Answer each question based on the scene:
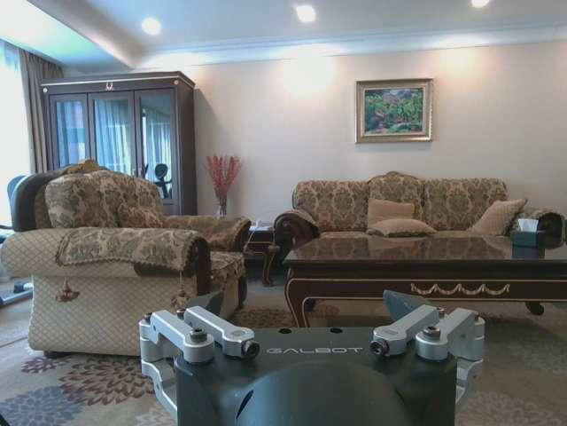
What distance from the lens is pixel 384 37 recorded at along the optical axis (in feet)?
12.135

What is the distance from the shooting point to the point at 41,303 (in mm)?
1773

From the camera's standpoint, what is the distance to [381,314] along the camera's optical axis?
2395 millimetres

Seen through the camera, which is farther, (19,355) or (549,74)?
(549,74)

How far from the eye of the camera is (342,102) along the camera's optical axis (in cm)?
379.6

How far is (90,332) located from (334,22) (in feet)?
11.310

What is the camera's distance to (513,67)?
3.568 m

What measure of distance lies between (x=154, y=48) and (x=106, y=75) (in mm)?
708

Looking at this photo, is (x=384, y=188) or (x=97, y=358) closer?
(x=97, y=358)

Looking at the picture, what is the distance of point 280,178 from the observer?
392.0cm

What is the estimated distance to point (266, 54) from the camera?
3860 mm

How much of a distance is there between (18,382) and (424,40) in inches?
168.86

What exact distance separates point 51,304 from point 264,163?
2.596m

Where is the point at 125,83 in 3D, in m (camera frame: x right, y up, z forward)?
(-1.659, 1.397, 3.604)

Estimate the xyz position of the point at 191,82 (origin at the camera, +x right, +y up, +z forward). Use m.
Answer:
(-1.026, 1.499, 3.829)

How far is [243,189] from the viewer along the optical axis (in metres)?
3.971

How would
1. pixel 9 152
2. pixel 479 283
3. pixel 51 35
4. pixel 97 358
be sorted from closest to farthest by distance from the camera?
pixel 479 283
pixel 97 358
pixel 51 35
pixel 9 152

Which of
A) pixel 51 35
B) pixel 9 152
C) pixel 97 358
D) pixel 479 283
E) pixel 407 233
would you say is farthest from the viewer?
pixel 9 152

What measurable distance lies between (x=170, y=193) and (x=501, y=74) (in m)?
3.675

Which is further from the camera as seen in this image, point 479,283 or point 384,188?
point 384,188

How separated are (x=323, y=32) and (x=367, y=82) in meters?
0.709

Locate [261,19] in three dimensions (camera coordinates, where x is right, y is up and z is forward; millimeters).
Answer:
(-231, 1965, 3439)

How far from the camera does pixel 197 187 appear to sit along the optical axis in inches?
159.27
